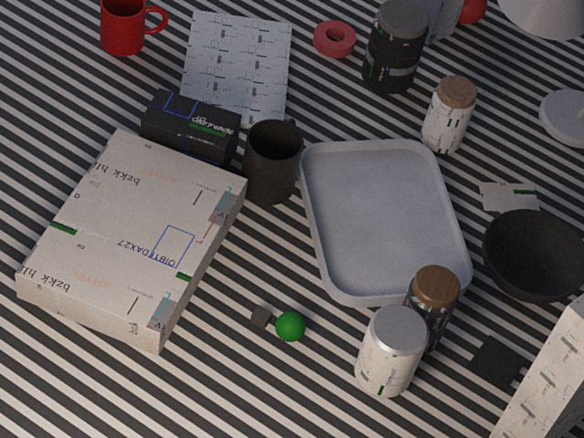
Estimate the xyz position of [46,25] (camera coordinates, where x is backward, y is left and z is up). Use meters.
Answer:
(-1.738, 0.385, 0.304)

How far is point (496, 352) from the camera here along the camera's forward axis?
1.46 m

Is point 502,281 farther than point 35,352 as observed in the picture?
Yes

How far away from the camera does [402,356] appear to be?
132.4 cm

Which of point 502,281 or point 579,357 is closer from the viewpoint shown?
point 579,357

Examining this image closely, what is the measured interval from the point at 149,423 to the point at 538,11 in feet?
2.62

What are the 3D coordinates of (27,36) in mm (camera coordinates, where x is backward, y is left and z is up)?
(-1716, 409, 282)

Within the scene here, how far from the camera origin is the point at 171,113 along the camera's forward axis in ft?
5.10

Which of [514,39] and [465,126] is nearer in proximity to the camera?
[465,126]

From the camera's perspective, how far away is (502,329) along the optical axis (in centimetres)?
149.7

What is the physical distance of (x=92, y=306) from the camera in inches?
53.86

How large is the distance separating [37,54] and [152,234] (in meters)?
0.42

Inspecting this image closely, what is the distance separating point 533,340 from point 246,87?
57.7cm

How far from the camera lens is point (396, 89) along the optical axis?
1.73 metres

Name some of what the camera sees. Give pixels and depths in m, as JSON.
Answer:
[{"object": "box", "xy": [132, 241], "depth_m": 1.436}, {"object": "jar", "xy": [395, 46], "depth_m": 1.661}]

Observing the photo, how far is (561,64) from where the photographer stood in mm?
1849

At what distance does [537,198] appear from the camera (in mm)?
1654

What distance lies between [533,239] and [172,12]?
68.4 cm
